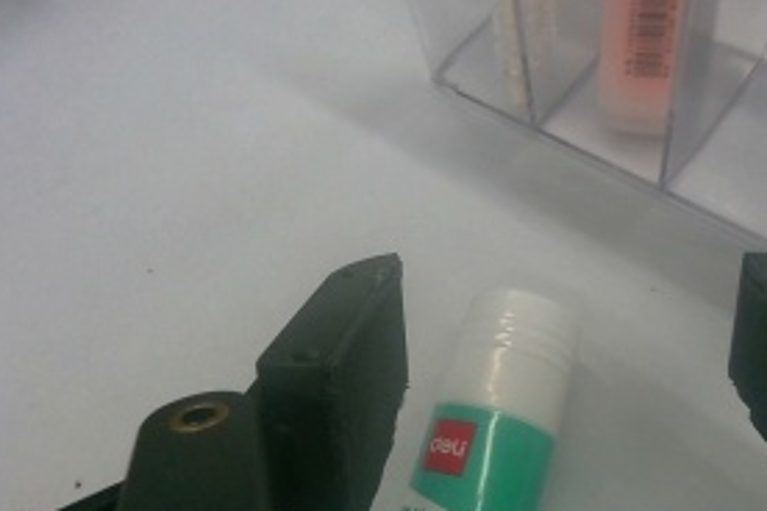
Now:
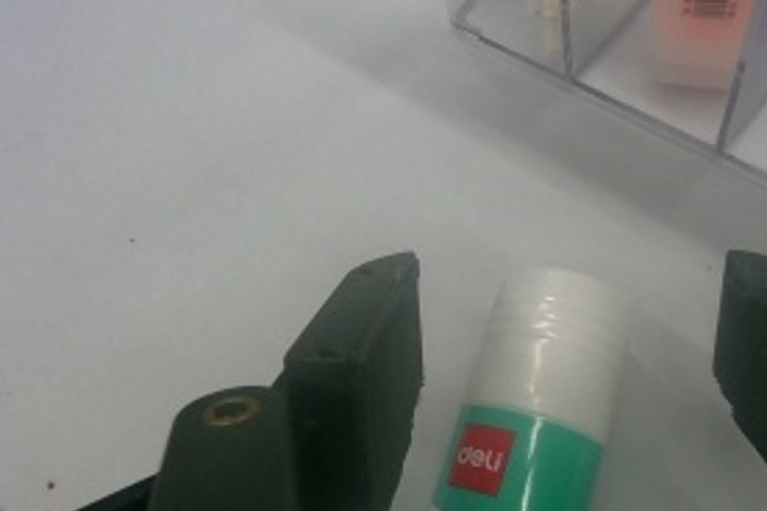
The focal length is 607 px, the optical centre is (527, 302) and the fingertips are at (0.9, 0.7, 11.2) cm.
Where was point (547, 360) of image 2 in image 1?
[505, 365]
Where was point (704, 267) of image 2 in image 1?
[649, 289]
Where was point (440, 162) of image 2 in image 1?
[421, 200]
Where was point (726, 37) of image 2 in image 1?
[660, 92]
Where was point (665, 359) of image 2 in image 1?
[614, 368]
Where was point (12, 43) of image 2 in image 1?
[44, 97]
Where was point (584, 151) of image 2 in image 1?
[546, 190]
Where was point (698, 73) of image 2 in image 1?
[640, 122]
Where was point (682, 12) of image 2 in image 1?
[624, 72]
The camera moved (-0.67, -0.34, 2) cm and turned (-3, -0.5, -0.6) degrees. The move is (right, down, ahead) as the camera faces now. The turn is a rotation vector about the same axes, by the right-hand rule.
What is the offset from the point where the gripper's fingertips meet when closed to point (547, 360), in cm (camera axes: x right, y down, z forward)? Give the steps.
In image 1: (505, 365)
Lens distortion: small
Without the rotation = (505, 365) rotated by (3, 0.5, 0.6) degrees = (510, 333)
Parallax in x = 510 − 547 = -37 px
Pixels from centre = 510 − 527 = -17 px
Depth = (focal length × move right − pixels from centre × move ahead) ÷ parallax = (607 × (-0.67) − (-17) × 2) ÷ (-37) = (-406.69 − (-34)) ÷ (-37) = -372.69 ÷ (-37) = 10.1 cm
Right of the camera = (x − centre x) × depth ÷ focal length = (547 − 527) × 10.1 ÷ 607 = 0.3 cm
Down from the camera = (y − centre y) × depth ÷ focal length = (360 − 302) × 10.1 ÷ 607 = 1.0 cm
Offset = (right, down, depth) − fingertips = (0.3, 1.0, 10.1) − (0.9, 0.7, 11.2) = (-0.6, 0.3, -1.1) cm
Would the fingertips close on that exact spot? yes
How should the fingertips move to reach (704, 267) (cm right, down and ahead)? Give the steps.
In image 1: (649, 289)
Lens distortion: small
Without the rotation = (649, 289) rotated by (3, 0.5, 0.6) degrees = (655, 258)
Parallax in x = 655 − 704 = -49 px
Pixels from centre = 655 − 527 = 128 px
Depth = (focal length × move right − pixels from centre × move ahead) ÷ parallax = (607 × (-0.67) − 128 × 2) ÷ (-49) = (-406.69 − 256) ÷ (-49) = -662.69 ÷ (-49) = 13.5 cm
Right of the camera = (x − centre x) × depth ÷ focal length = (704 − 527) × 13.5 ÷ 607 = 3.9 cm
Down from the camera = (y − centre y) × depth ÷ focal length = (267 − 302) × 13.5 ÷ 607 = -0.8 cm
Offset = (right, down, depth) − fingertips = (3.9, -0.8, 13.5) − (0.9, 0.7, 11.2) = (3.0, -1.5, 2.3) cm
Would the fingertips close on that exact spot? no
